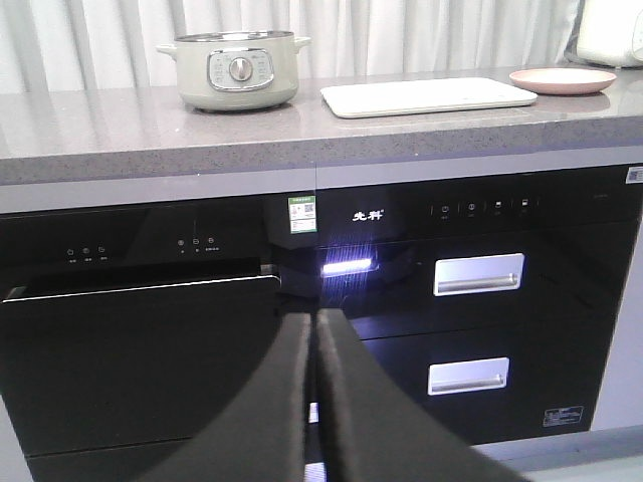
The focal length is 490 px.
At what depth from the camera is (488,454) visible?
1116 mm

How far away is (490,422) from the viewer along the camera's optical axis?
3.523 feet

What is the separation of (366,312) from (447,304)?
0.507 ft

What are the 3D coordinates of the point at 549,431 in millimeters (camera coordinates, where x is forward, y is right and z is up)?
(1106, 531, -468)

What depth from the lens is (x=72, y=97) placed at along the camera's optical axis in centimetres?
120.8

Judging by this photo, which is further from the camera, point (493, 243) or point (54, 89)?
point (54, 89)

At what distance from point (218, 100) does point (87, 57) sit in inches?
23.09

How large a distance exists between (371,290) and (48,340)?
56.6 cm

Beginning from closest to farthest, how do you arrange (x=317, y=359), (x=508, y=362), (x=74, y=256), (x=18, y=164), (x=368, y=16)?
(x=317, y=359) → (x=18, y=164) → (x=74, y=256) → (x=508, y=362) → (x=368, y=16)

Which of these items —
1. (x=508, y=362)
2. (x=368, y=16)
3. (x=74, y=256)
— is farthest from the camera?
(x=368, y=16)

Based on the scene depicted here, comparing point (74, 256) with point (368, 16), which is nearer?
point (74, 256)

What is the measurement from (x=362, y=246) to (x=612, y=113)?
461mm

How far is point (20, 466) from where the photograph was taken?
0.972m

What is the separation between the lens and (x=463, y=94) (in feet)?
3.167

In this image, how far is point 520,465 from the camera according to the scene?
115.0cm

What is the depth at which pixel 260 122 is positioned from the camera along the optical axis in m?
0.882

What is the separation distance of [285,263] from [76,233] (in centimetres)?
34.0

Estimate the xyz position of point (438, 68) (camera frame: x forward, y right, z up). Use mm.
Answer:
(1375, 358, 415)

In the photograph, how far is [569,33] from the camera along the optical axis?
1.355 m

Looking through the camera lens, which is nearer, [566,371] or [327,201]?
[327,201]

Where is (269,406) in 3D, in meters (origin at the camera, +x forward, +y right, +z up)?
(0.077, -0.006, -0.029)

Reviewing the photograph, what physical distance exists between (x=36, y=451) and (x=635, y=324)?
119.6 centimetres

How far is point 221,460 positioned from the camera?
6.2 centimetres
